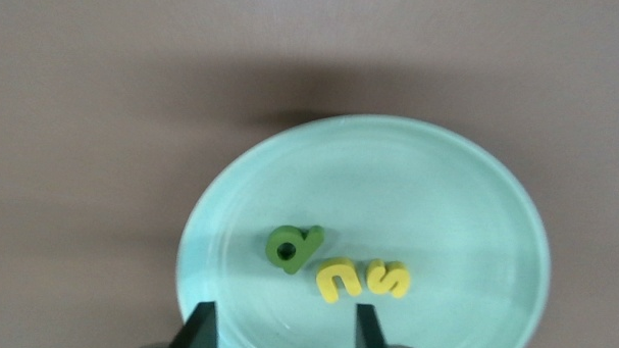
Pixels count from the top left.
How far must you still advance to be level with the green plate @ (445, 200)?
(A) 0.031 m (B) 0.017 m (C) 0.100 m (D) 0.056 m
(D) 0.056 m
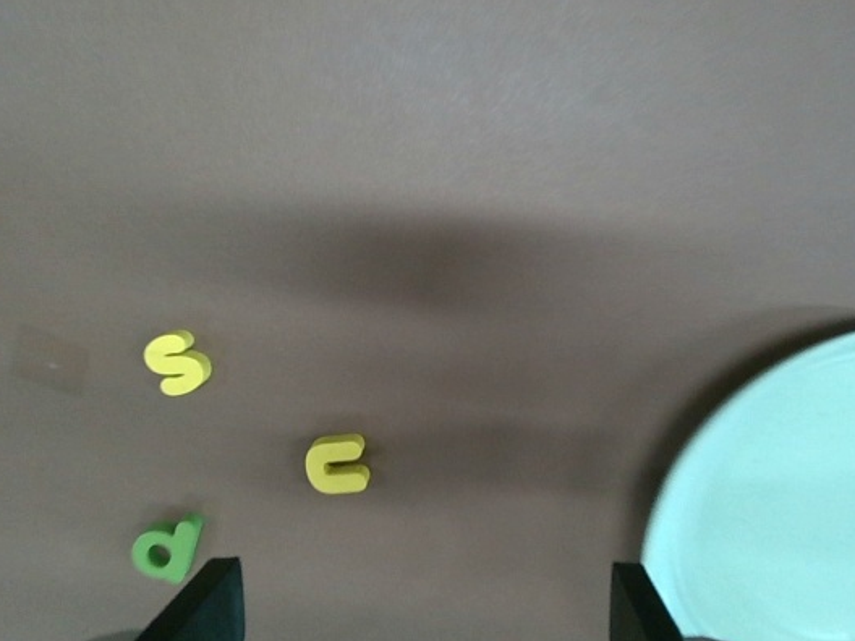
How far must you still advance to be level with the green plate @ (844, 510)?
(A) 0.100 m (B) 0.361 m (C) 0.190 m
(A) 0.100 m
